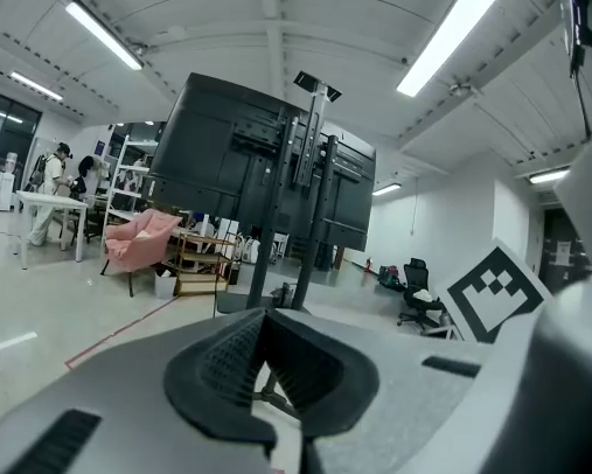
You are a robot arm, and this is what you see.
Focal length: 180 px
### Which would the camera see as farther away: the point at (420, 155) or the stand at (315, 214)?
The point at (420, 155) is further away.

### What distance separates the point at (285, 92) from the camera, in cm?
Looks like 208.5 centimetres.

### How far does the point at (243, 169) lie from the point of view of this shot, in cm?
Depth: 71.1 centimetres.

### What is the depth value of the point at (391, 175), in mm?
Looks like 4188 millimetres.

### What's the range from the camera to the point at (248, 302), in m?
I'd estimate 0.679 metres.

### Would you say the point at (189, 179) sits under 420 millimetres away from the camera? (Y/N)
N

